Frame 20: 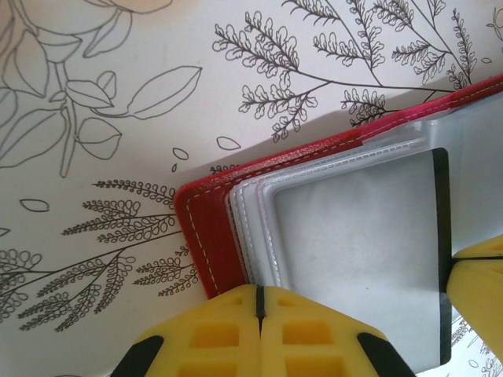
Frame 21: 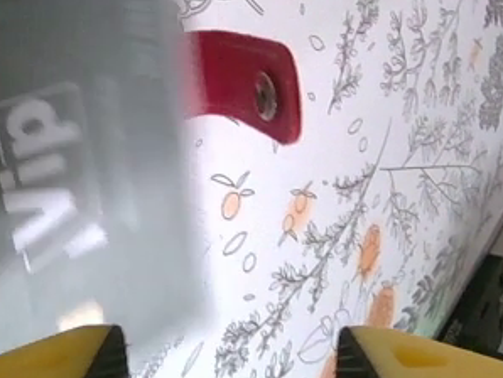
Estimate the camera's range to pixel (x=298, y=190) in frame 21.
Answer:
0.222 m
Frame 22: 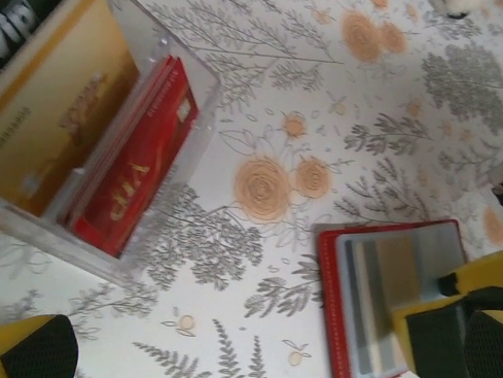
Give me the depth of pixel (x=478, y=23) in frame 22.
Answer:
0.444 m
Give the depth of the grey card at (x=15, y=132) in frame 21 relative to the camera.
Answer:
0.110 m
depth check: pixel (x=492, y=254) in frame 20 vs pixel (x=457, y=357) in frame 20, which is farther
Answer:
pixel (x=457, y=357) in frame 20
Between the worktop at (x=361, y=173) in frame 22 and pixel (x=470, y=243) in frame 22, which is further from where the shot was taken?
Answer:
pixel (x=470, y=243) in frame 22
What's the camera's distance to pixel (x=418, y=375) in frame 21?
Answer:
0.077 m
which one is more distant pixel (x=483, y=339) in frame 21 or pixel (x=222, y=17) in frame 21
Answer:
pixel (x=483, y=339) in frame 21
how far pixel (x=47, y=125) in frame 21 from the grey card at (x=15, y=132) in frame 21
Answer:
0.007 m
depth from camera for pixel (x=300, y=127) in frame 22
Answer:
0.280 m
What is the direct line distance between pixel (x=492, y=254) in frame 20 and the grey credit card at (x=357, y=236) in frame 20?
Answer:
0.042 m
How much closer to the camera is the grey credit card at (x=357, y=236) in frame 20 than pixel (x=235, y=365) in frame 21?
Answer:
0.110 m
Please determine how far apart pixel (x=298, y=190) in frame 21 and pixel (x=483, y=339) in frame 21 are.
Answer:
0.254 m
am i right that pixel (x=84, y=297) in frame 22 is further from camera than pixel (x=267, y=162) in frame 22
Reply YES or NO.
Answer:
NO
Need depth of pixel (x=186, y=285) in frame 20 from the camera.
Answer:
0.089 m
